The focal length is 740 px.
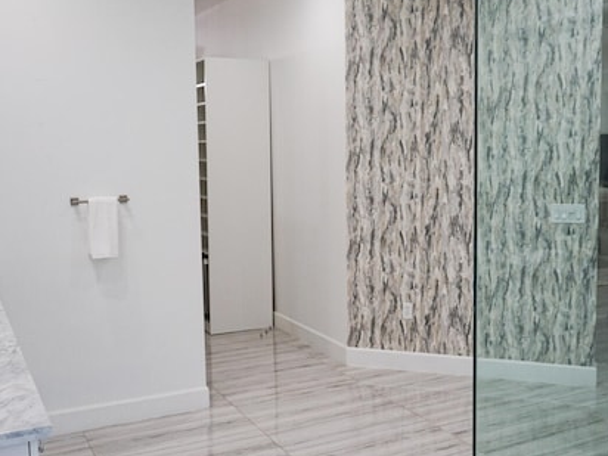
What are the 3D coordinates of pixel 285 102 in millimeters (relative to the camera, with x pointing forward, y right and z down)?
(5626, -138, -956)

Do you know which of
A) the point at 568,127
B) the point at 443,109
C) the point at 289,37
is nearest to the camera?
the point at 568,127

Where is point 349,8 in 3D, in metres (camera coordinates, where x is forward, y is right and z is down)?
(4.68, 0.29, -1.41)

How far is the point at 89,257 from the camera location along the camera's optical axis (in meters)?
3.83

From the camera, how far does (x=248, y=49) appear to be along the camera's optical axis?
6.19 metres

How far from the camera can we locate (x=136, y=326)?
397cm

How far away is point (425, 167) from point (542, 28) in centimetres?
223

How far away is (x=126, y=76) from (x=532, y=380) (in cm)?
250

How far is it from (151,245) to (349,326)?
5.11 ft

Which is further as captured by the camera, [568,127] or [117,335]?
[117,335]

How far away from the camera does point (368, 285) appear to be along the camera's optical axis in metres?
4.84

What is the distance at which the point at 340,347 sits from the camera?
16.4 ft

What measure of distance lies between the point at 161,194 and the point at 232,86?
199cm

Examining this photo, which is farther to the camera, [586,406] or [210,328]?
[210,328]

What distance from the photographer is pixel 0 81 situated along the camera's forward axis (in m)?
3.59

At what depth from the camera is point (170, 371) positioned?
160 inches

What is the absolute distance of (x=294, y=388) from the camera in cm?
448

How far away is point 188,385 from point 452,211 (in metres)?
1.90

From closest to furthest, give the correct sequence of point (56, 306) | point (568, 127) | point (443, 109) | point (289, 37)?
1. point (568, 127)
2. point (56, 306)
3. point (443, 109)
4. point (289, 37)

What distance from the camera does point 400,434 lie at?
372cm

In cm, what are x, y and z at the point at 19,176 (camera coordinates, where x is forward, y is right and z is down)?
(365, -136, -25)

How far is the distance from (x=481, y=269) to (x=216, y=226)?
3.53 m

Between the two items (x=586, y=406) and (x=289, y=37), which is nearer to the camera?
(x=586, y=406)
